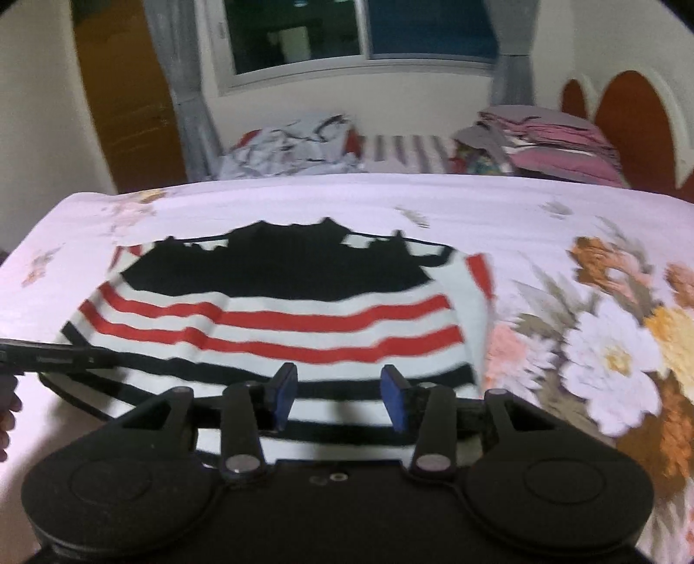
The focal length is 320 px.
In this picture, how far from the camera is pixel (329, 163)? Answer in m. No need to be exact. Looks like 1.25 m.
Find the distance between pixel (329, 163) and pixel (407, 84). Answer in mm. Somewhere around 788 mm.
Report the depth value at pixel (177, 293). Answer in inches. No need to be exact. Close to 13 in.
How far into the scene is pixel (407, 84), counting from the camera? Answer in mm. That's 1485 mm.
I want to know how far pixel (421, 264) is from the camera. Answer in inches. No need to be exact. Somewhere near 13 in.
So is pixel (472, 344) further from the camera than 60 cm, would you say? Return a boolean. false
